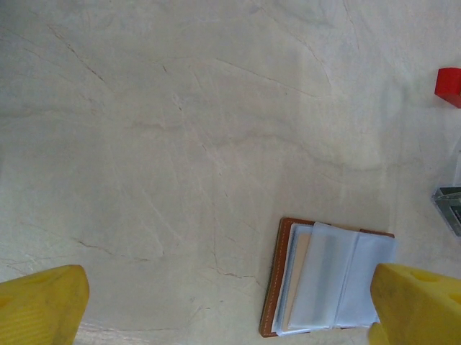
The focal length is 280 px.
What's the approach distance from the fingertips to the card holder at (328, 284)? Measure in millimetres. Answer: 123
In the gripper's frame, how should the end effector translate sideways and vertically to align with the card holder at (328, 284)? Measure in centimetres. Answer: right 9.5; down 13.7
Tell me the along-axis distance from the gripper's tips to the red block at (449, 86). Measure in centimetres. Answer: 27.7
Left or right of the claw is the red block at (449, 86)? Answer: right
